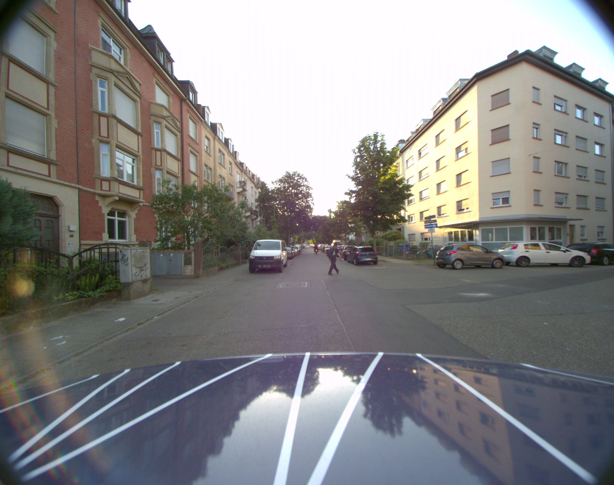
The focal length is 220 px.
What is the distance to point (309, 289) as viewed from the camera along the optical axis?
8.06 meters

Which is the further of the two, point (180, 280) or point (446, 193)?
point (446, 193)

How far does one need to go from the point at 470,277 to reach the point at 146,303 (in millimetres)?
12965

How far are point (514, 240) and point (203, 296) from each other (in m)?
23.5

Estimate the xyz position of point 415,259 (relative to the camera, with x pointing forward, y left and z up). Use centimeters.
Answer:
(1965, -977, -131)

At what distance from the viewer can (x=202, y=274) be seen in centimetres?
1079

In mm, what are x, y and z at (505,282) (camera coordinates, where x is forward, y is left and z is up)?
(8583, -7855, -1503)

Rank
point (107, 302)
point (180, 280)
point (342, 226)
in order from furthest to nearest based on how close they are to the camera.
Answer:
point (342, 226) > point (180, 280) > point (107, 302)

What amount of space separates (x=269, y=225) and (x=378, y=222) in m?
27.1

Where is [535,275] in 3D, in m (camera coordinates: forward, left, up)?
(10.22, -10.79, -1.43)

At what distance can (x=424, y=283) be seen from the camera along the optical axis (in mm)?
8815

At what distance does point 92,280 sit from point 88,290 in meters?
0.35

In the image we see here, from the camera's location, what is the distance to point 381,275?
11.4 meters

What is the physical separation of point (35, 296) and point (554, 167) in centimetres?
3223

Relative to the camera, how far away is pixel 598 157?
21.9 meters

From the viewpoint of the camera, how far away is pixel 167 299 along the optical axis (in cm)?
684

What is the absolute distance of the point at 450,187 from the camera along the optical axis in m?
23.4

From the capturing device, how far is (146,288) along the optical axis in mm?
6635

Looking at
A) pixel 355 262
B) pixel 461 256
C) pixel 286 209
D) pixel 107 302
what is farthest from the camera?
pixel 286 209

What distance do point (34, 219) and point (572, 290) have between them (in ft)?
47.6

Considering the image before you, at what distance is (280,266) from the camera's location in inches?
478

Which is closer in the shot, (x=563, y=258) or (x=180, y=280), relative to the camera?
(x=180, y=280)

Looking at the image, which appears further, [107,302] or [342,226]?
[342,226]
